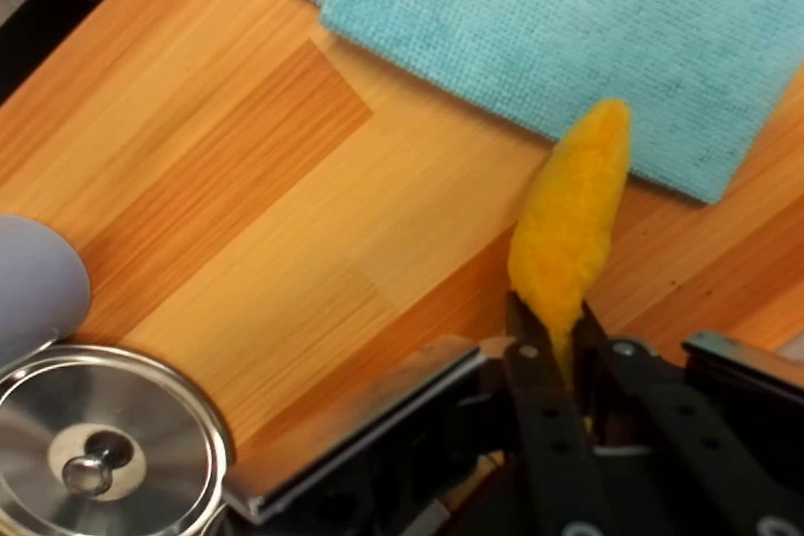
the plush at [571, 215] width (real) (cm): 2.9
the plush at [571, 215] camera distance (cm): 14.9
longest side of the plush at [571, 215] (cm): 6.5
